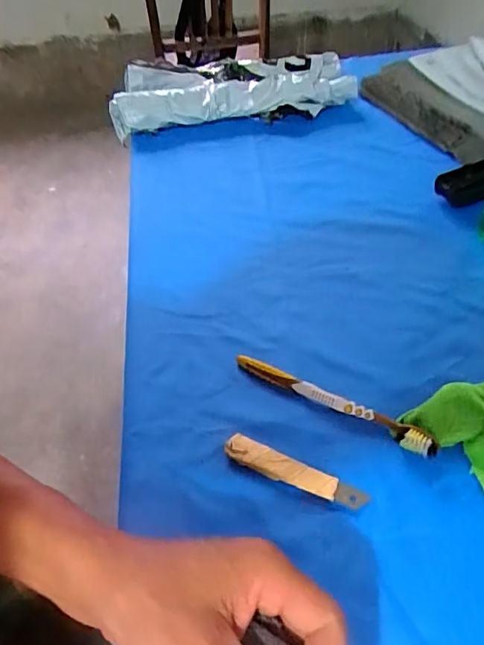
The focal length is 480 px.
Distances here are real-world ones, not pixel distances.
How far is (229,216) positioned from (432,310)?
275mm

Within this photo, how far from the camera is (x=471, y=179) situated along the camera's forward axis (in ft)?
1.99

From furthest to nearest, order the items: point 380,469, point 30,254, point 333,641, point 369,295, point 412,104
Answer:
1. point 30,254
2. point 412,104
3. point 369,295
4. point 380,469
5. point 333,641

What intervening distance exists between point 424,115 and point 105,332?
0.96 meters

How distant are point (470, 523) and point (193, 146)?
631 millimetres

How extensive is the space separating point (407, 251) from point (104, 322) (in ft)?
3.36

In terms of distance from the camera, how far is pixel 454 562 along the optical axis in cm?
32.6

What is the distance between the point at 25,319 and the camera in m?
1.40

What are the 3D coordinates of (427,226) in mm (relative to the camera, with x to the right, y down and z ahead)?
(221, -114, 578)

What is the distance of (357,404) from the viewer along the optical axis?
1.319ft

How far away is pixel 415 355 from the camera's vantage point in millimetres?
445

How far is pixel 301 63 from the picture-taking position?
84.9 centimetres

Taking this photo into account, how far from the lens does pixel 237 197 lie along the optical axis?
0.65 metres

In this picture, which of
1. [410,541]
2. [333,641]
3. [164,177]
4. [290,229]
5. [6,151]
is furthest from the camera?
[6,151]

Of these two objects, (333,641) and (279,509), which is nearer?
(333,641)

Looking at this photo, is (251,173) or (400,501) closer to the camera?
(400,501)

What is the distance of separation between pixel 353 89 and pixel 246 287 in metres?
0.45

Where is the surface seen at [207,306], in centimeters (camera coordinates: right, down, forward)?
(-3.6, -1.7, 50.5)

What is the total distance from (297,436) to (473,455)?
0.14 meters

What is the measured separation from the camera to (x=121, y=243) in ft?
5.19

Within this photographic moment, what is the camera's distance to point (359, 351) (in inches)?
17.84

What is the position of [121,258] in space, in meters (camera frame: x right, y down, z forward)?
(-0.381, -0.204, 1.534)

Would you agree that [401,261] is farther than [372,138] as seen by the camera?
No
